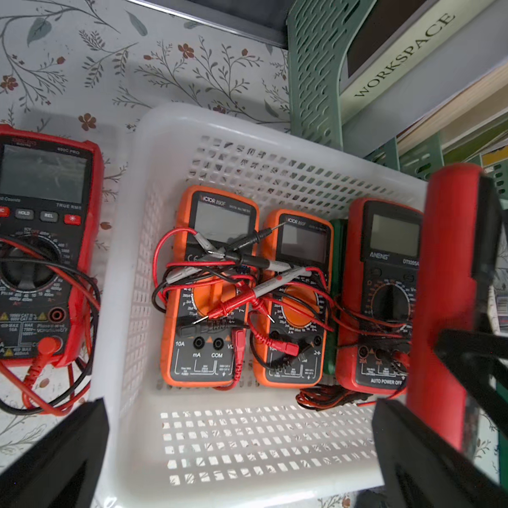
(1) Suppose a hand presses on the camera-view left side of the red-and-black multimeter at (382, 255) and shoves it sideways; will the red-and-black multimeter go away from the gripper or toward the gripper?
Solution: away from the gripper
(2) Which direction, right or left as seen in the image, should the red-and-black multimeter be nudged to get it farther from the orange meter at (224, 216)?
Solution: right
